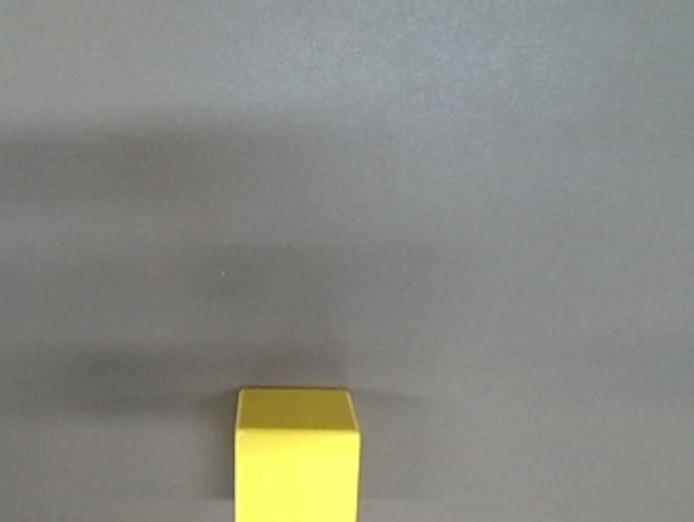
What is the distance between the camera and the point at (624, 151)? About 34.0 centimetres
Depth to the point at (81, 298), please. About 33.2 centimetres
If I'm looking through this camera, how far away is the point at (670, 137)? About 34.0 centimetres
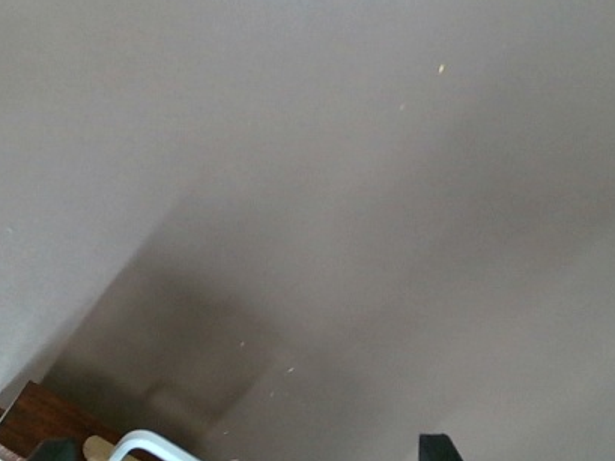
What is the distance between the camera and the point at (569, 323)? About 58.9 centimetres
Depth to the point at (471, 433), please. About 61.9 centimetres
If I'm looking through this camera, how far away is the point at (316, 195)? About 52.8 centimetres
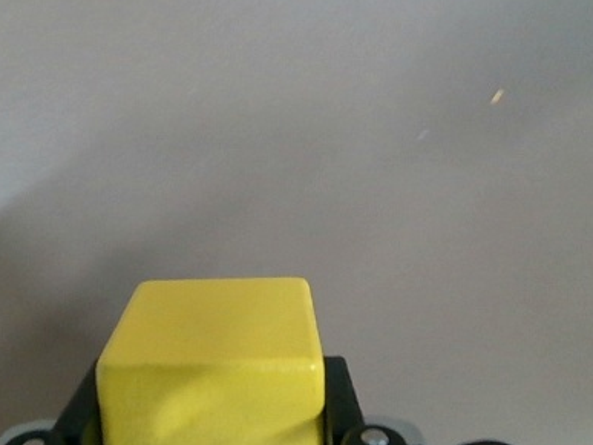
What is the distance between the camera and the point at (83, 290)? About 36.1 centimetres
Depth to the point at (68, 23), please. About 31.0 centimetres
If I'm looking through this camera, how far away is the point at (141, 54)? About 31.8 centimetres
